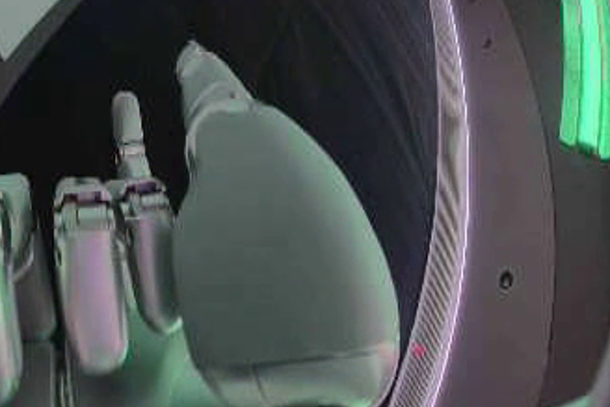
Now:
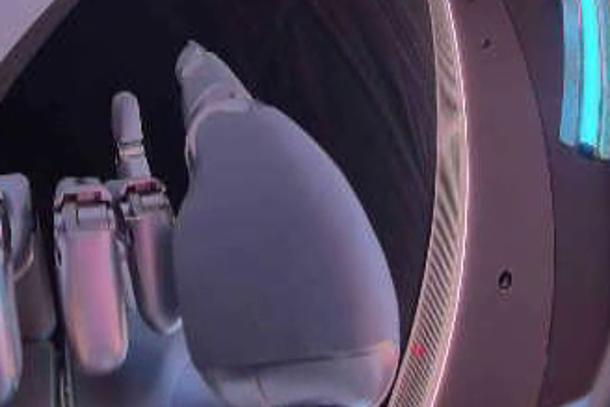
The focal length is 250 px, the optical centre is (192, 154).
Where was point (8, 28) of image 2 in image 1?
[13, 27]
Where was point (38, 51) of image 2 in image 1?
[41, 50]
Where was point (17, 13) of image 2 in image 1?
[22, 12]
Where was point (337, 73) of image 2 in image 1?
[338, 74]
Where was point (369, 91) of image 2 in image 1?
[370, 92]
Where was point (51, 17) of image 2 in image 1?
[54, 17]
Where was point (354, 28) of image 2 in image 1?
[355, 29]
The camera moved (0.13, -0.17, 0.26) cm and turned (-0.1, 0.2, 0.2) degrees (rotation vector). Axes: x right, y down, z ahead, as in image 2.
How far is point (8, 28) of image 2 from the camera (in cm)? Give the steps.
Same point in image 1: (13, 27)
Lens distortion: too large to triangulate
Estimated depth ~ 17.3 cm
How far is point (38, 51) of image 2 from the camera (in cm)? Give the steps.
Same point in image 1: (41, 50)
Lens distortion: too large to triangulate
Estimated depth ~ 25.3 cm
